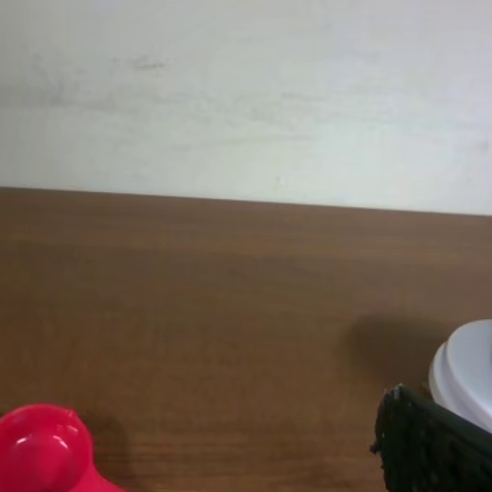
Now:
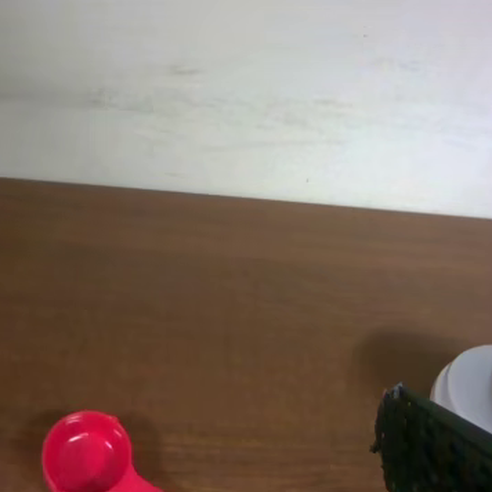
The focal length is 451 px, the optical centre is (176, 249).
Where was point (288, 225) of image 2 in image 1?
[260, 223]
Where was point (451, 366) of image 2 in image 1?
[447, 343]
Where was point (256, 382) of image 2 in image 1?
[236, 373]
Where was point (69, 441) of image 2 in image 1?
[17, 442]
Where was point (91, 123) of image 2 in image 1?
[51, 123]
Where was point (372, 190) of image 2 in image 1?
[343, 187]
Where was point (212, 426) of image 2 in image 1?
[188, 421]
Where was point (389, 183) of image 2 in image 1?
[359, 179]
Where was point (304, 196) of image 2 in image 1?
[275, 197]
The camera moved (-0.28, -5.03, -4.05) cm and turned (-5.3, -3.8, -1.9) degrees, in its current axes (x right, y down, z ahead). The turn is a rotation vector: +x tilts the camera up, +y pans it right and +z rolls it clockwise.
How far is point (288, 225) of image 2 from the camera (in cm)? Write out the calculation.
Match in image 1: (260, 223)
Lens distortion: small
Corrected for the turn = (260, 223) rotated by (5.3, 3.8, 1.9) degrees = (294, 183)
Parallax in y = 183 − 225 = -42 px
Pixels from centre = 183 − 249 = -66 px
Depth = (focal length × move down − pixels from centre × move ahead) / parallax = (451 × (-5.03) − (-66) × (-4.05)) / (-42) = (-2268.53 − 267.3) / (-42) = -2535.83 / (-42) = 60.4 cm
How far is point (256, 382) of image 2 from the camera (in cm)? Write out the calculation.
Match in image 1: (236, 373)
Lens distortion: small
Corrected for the turn = (236, 373) rotated by (5.3, 3.8, 1.9) degrees = (262, 333)
Parallax in y = 333 − 382 = -49 px
Pixels from centre = 333 − 249 = 84 px
Depth = (focal length × move down − pixels from centre × move ahead) / parallax = (451 × (-5.03) − 84 × (-4.05)) / (-49) = (-2268.53 − (-340.2)) / (-49) = -1928.33 / (-49) = 39.4 cm
